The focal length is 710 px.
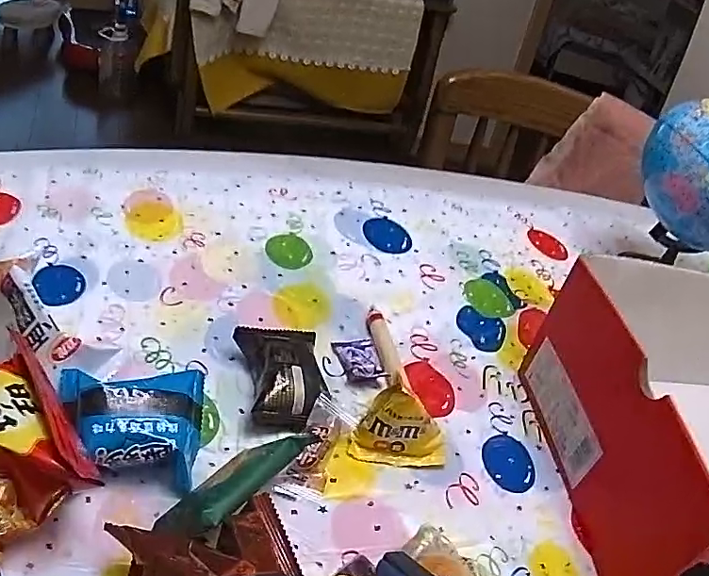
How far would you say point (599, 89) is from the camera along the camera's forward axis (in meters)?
3.515

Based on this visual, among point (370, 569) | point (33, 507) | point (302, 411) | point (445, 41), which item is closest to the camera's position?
point (33, 507)

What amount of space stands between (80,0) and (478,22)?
170.9cm

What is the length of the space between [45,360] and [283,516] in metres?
0.155

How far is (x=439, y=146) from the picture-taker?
1041mm

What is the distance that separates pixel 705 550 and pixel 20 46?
9.653 feet

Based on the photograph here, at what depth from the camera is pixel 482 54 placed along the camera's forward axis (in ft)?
7.601

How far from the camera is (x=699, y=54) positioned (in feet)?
4.097

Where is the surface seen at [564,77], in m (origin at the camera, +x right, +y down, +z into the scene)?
(1.132, -1.106, 3.491)

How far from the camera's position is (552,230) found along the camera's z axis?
711 millimetres

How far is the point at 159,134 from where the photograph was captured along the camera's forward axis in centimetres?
217.2

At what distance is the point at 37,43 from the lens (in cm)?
259.9

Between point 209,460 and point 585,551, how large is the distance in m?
0.239

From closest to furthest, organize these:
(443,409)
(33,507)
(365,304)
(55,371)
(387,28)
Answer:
(33,507), (55,371), (443,409), (365,304), (387,28)

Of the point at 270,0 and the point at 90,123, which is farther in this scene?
the point at 90,123

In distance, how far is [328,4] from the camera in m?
1.948

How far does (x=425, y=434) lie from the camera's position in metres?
0.414

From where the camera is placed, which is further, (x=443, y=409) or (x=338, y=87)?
(x=338, y=87)

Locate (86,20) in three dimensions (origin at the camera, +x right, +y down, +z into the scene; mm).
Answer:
(-1035, -1141, 2623)

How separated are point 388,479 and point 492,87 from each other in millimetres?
746

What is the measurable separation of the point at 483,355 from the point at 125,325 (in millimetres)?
257

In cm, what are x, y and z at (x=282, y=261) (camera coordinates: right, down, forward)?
(-5.5, -2.0, 54.0)

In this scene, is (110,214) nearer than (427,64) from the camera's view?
Yes
